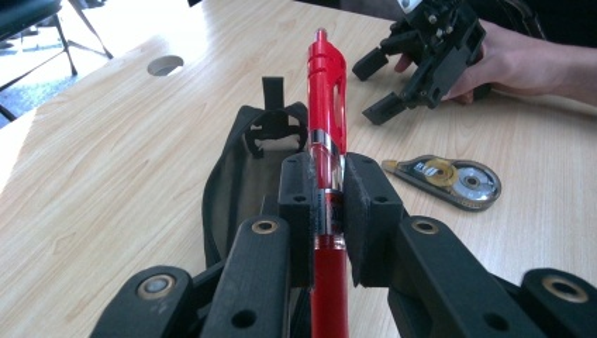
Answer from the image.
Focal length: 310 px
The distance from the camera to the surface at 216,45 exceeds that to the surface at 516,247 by 20 cm.
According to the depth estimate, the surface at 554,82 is 30 cm from the camera.
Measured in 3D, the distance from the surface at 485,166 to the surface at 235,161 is 23 cm.
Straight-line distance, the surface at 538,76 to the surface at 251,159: 29 cm.
